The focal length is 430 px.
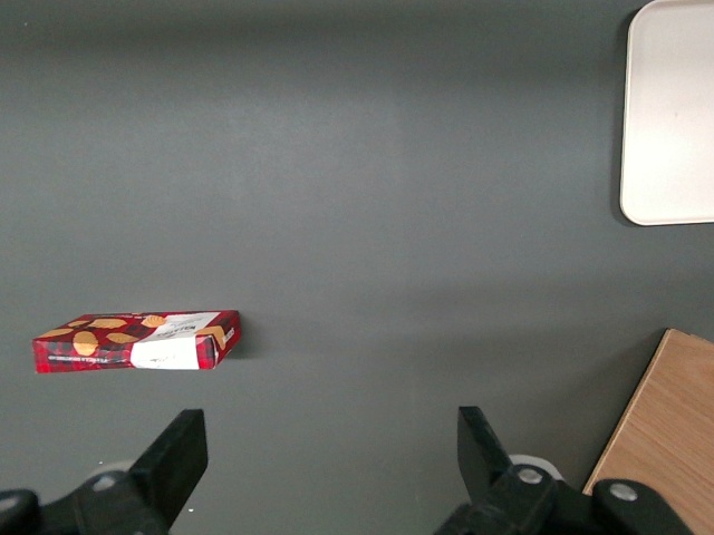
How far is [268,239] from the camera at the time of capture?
1.848 ft

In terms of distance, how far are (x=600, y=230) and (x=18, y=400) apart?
82.1 cm

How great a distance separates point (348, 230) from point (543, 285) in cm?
26.6

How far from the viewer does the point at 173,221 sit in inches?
22.06

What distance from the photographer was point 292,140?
543 millimetres

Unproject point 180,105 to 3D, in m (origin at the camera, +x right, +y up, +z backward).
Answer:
(-0.225, 0.210, -0.538)

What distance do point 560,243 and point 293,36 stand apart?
1.388 ft

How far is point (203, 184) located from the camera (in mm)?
552

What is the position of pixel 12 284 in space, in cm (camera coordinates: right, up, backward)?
(-46.4, -1.5, -57.5)

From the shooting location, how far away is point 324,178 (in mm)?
549

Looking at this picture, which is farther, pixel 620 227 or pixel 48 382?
pixel 48 382

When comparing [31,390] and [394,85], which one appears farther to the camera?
[31,390]

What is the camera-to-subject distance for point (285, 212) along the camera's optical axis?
1.828 feet

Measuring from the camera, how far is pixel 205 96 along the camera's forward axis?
0.536 metres

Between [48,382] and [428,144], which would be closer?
[428,144]

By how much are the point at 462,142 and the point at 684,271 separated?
1.108 feet

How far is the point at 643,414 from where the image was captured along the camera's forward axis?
1.791 ft

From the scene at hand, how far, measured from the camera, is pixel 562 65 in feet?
1.717

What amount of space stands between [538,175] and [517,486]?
52.0 centimetres

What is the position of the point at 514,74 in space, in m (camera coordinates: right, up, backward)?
(0.189, 0.244, -0.526)

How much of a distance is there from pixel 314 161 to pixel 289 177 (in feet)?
0.124
